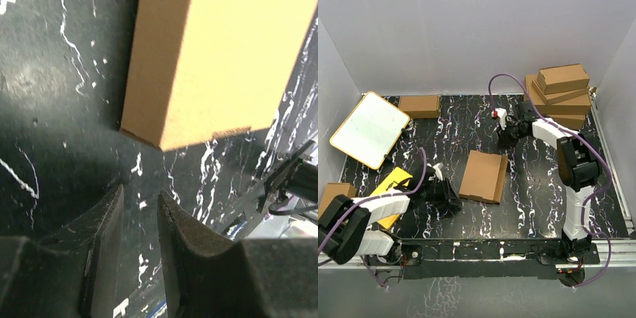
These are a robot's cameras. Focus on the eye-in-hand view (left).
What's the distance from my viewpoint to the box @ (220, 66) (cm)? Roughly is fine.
That's 12 centimeters.
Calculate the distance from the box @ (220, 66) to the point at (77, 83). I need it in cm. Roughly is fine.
Approximately 7 centimeters.
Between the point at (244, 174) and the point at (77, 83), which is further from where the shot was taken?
The point at (244, 174) sits farther back.
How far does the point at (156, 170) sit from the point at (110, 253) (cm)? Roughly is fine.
About 9 centimeters.
